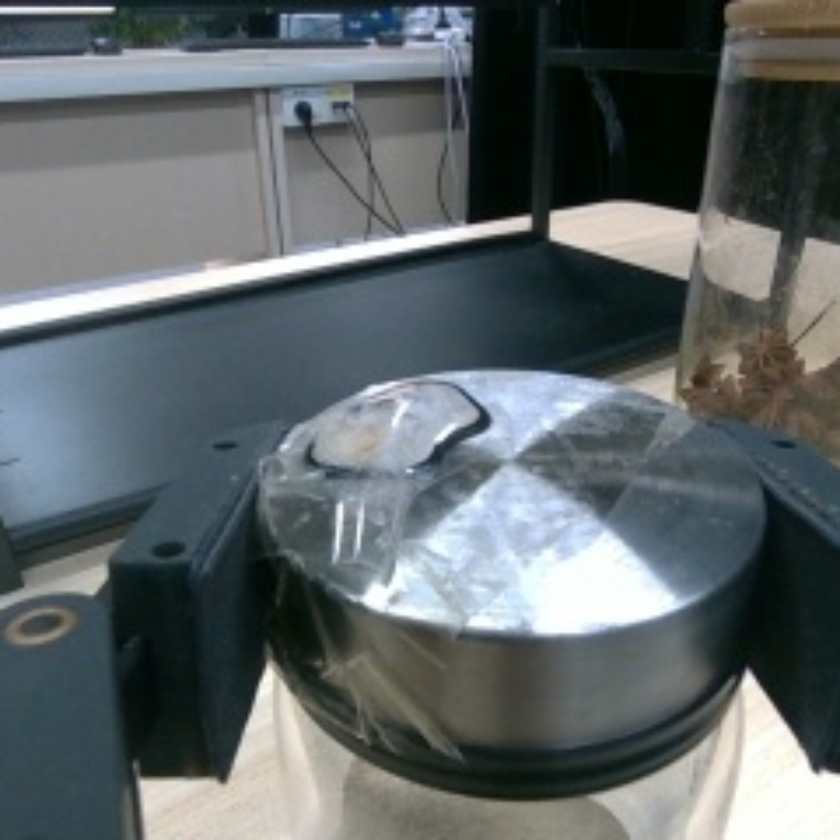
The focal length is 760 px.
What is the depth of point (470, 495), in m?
0.068
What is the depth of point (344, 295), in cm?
44.9
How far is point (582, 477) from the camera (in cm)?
7.0
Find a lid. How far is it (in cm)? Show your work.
Pixel: (512, 516)
Edge pixels: (281, 582), (747, 582)
Span in the image = 747 - 281 = 466 px
Actual span ≈ 3.9 cm
Distance = focal length · actual span / span in the image = 760 · 3.9 / 466 = 6.4 cm
